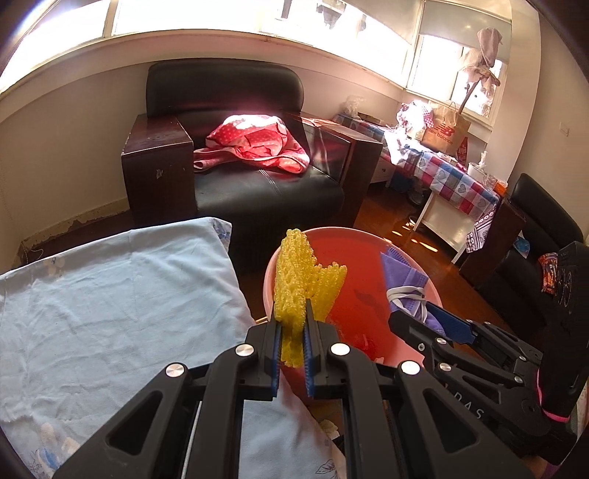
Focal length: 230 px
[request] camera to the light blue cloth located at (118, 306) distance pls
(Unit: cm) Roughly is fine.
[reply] 20 cm
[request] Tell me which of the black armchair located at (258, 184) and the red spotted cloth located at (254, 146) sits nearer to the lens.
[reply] The black armchair
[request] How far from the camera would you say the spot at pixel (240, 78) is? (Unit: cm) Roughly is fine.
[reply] 81 cm
